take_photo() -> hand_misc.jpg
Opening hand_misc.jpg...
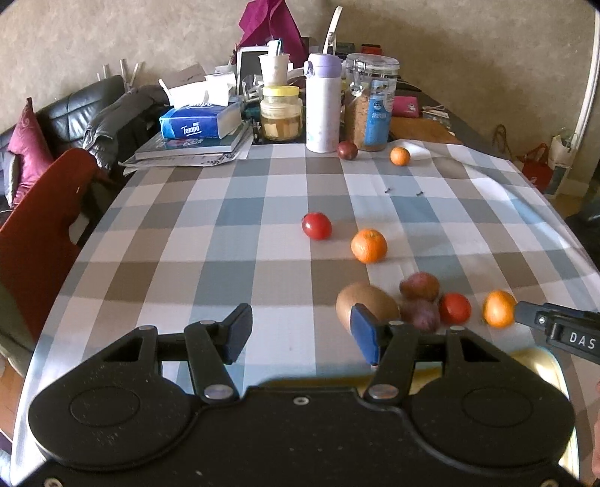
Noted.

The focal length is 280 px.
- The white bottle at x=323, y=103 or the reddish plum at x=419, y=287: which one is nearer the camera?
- the reddish plum
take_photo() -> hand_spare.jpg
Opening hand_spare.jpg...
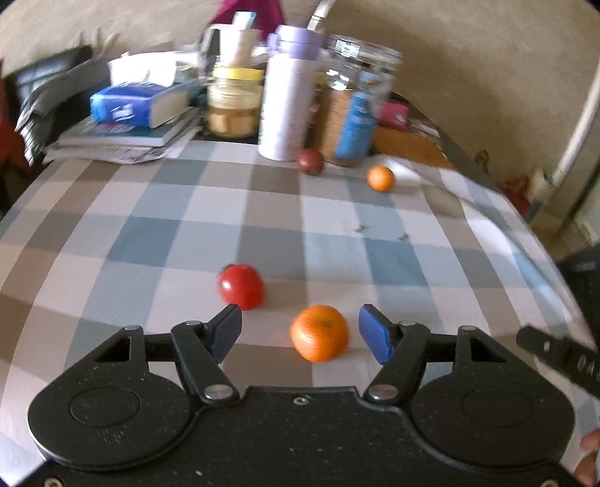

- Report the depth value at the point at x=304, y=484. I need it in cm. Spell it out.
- three centimetres
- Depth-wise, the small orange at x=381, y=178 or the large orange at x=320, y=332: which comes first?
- the large orange
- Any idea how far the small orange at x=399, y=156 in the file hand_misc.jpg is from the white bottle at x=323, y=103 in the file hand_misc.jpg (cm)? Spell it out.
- seventeen centimetres
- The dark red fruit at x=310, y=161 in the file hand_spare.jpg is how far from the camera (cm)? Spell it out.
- thirty-six centimetres
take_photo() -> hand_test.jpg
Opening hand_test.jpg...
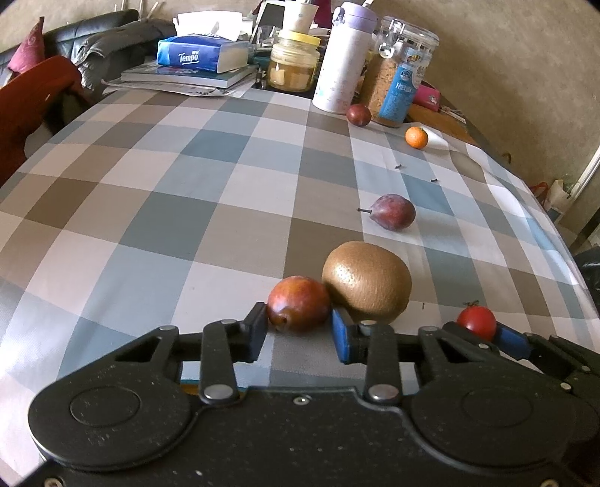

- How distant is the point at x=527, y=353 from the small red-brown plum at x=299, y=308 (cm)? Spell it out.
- seventeen centimetres
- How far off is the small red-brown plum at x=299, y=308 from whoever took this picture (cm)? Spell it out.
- fourteen centimetres
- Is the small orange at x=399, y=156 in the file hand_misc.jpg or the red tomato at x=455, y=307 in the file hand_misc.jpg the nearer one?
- the red tomato
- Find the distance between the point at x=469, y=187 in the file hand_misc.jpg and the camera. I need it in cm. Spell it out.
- forty-five centimetres
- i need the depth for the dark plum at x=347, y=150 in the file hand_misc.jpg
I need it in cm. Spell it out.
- forty-nine centimetres
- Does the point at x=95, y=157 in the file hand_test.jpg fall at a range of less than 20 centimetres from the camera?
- no
